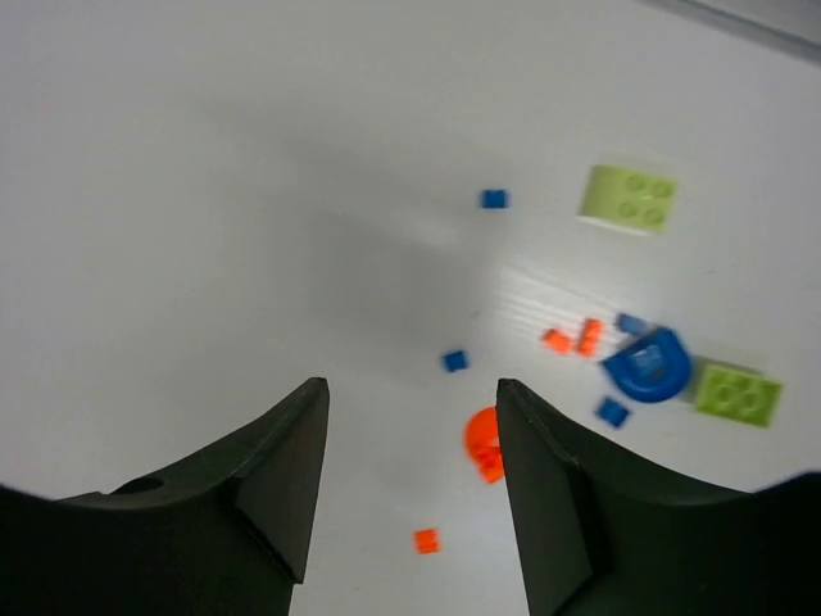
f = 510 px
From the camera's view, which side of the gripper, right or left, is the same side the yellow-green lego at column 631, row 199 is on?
right

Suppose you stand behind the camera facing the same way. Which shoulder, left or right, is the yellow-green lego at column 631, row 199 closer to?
right

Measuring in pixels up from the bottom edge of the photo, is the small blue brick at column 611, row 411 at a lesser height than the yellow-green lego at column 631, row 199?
yes

